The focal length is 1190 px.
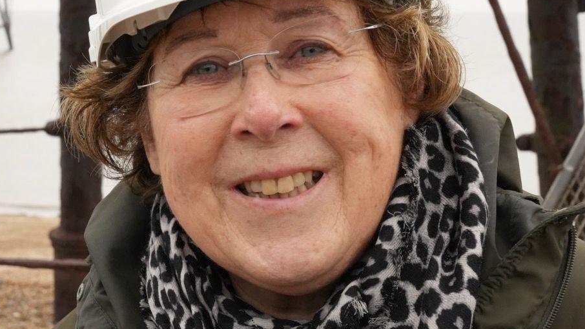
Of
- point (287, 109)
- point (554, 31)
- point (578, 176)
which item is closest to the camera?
point (287, 109)

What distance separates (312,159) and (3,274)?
10807mm

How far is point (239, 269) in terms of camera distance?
6.45 feet

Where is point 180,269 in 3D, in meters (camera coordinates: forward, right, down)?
(2.03, -0.19, 0.18)

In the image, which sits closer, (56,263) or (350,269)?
(350,269)

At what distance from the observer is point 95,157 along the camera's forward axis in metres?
2.41

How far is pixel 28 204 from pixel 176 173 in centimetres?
2194

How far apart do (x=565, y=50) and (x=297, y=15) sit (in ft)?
14.8

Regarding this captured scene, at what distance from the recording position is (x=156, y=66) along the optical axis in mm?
2045

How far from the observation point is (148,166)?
230 cm

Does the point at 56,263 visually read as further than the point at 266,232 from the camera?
Yes

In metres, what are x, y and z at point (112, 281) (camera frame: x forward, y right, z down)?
(2.06, -0.32, 0.21)

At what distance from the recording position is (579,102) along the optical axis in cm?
640

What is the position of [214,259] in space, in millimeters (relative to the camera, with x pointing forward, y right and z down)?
(1997, -131, 160)

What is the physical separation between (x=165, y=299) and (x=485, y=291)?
537 millimetres

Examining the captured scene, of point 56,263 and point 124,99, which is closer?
point 124,99

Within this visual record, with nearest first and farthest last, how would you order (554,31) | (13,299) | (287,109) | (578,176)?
(287,109)
(578,176)
(554,31)
(13,299)

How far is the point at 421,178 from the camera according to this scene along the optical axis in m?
1.98

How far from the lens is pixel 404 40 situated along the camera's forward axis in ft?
6.62

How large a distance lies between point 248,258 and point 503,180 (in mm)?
444

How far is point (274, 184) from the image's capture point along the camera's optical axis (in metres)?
1.92

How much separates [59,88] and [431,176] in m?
1.01

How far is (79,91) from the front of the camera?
2277mm
